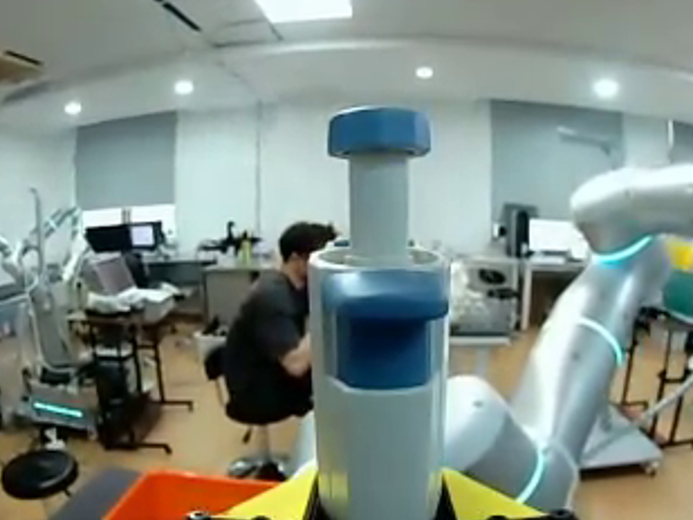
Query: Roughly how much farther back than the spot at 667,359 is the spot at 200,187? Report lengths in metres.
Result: That's about 3.50m.
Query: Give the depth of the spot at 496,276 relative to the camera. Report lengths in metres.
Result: The depth is 4.41m.
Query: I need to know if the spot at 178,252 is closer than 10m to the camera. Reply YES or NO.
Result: YES.
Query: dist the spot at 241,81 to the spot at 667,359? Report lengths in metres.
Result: I get 4.27m.
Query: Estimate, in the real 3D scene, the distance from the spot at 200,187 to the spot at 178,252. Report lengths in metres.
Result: Somewhere around 0.82m.
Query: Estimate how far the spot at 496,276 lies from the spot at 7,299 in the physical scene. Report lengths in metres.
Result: Looks like 4.18m.
